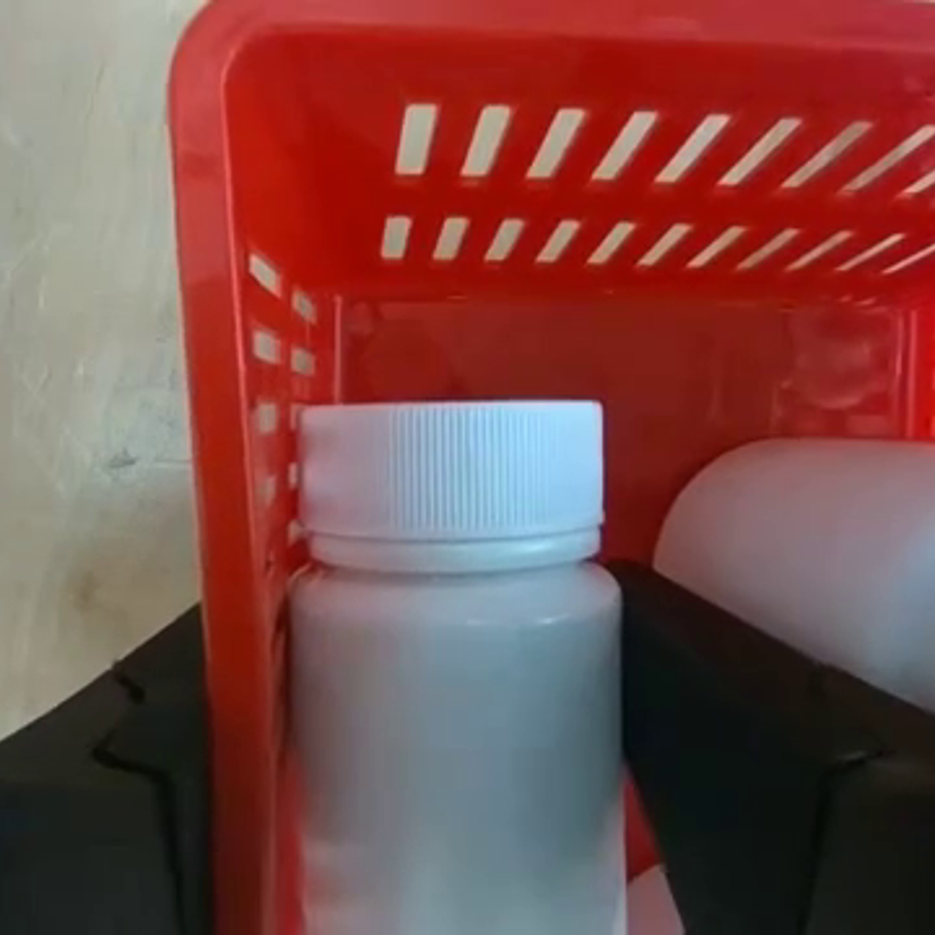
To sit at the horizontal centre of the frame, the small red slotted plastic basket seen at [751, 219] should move left.
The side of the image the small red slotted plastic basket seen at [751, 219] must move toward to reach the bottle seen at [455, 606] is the left.
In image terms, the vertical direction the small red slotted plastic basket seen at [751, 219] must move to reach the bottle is down.
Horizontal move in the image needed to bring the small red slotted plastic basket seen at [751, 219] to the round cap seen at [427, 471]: left.
